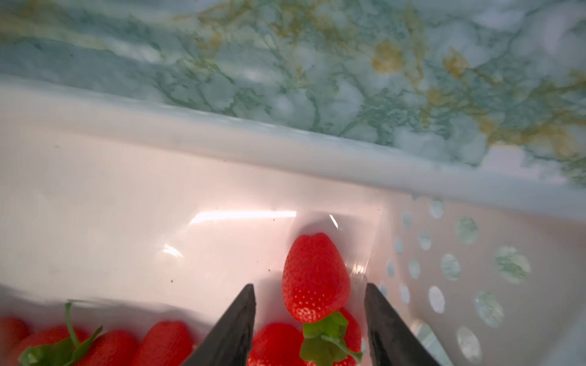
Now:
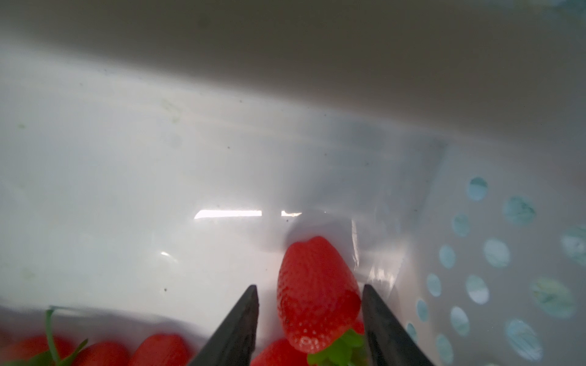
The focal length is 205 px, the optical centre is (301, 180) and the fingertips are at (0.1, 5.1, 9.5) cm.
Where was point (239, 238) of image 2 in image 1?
[237, 235]
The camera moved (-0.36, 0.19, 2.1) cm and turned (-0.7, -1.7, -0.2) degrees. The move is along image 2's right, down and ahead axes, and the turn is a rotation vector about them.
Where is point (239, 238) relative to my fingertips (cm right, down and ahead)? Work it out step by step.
Match in image 1: (237, 235)
Lens distortion: small
Corrected for the turn = (237, 235) rotated by (0.7, 1.7, 0.2) degrees = (244, 232)
Parallax in y = 232 - 238 = -6 px, too small to triangulate
Depth ≈ 10.6 cm
Right of the camera ≈ -3.2 cm
Down from the camera ≈ 2.8 cm
Offset = (right, down, depth) - fingertips = (-3.2, 2.8, 10.6) - (0.1, 5.1, 9.5) = (-3.3, -2.3, 1.1) cm
Would the fingertips close on that exact spot? no
